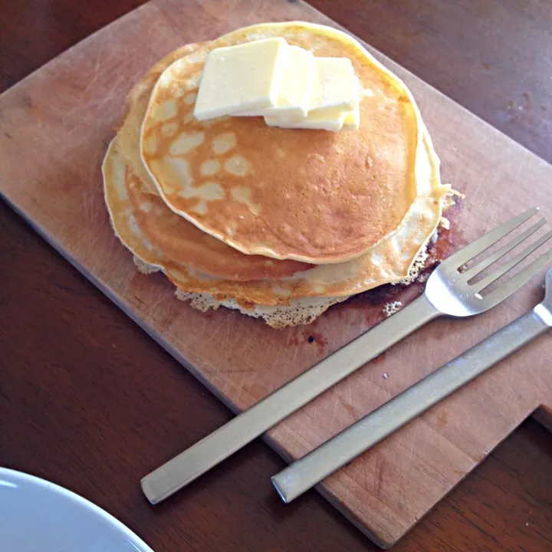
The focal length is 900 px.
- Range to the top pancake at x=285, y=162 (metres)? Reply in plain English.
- Depth: 0.381 m.
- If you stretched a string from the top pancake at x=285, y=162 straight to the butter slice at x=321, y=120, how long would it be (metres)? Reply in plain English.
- My estimate is 0.023 m.
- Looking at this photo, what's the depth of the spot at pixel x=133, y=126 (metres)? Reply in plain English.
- Depth: 0.408 m.
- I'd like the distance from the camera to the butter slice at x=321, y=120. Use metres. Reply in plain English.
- The camera is 0.379 m from the butter slice at x=321, y=120.
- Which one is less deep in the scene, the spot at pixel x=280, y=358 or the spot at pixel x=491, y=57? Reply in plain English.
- The spot at pixel x=280, y=358 is closest.
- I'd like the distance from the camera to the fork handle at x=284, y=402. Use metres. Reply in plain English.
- It's about 0.369 m away.
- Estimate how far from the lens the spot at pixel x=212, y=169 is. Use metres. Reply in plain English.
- 0.387 m from the camera.
